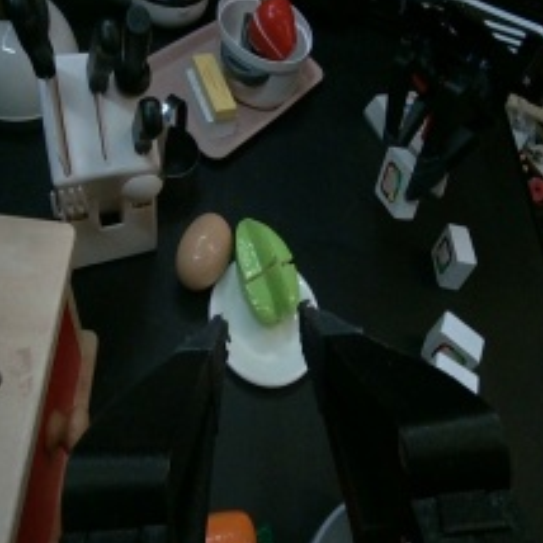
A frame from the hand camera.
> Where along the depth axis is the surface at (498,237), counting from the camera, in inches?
Approx. 19.1 inches.
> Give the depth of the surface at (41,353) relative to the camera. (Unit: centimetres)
Approx. 19.4 centimetres.
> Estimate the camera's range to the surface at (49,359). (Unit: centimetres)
Approx. 19.6 centimetres.
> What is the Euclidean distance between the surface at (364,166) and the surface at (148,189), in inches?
Approx. 11.3 inches.
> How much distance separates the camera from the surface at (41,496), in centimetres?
Approx. 22.7 centimetres.
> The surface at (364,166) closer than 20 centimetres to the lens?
No.
